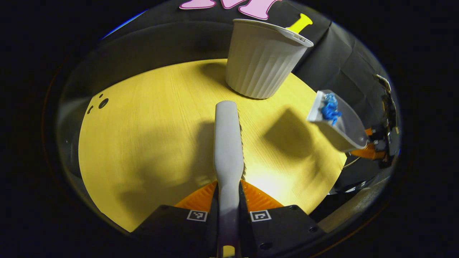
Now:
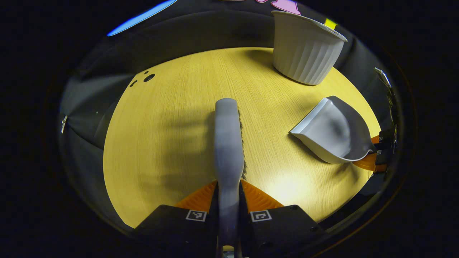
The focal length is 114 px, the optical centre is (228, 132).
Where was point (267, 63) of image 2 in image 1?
[219, 79]
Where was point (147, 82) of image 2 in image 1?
[102, 109]
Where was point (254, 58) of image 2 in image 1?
[206, 74]
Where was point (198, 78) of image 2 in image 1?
[149, 104]
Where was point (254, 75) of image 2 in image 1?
[206, 95]
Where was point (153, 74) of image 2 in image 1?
[107, 99]
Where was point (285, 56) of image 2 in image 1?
[239, 71]
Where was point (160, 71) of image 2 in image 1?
[113, 95]
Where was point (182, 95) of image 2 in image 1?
[136, 127]
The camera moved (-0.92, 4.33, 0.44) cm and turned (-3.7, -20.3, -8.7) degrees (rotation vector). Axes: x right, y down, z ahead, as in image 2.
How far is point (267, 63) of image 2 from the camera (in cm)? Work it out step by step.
Same point in image 1: (219, 79)
Lens distortion: too large to triangulate
Depth ≈ 27.5 cm
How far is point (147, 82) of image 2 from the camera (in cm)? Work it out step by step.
Same point in image 1: (102, 109)
Lens distortion: too large to triangulate
Depth ≈ 26.9 cm
